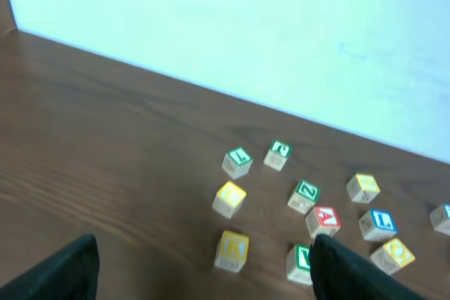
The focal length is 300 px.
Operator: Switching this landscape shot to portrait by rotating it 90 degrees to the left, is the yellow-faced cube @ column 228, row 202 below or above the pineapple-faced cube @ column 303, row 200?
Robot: below
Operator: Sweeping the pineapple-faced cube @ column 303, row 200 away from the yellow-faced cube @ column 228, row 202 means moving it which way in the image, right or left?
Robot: right
